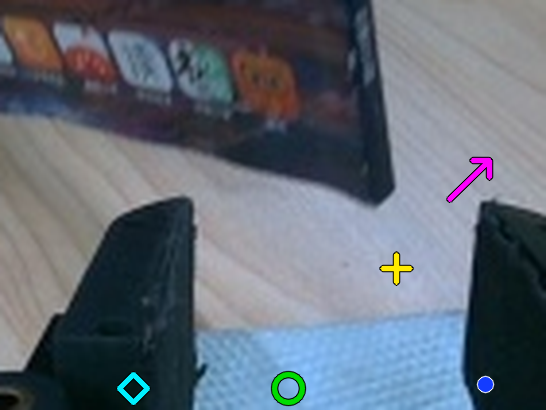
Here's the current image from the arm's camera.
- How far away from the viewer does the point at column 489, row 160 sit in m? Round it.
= 0.25
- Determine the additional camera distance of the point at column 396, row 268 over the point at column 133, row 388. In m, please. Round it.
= 0.16
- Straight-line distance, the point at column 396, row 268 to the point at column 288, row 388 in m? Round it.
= 0.05
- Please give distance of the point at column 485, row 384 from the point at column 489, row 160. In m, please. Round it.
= 0.16
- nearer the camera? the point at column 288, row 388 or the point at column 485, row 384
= point at column 485, row 384
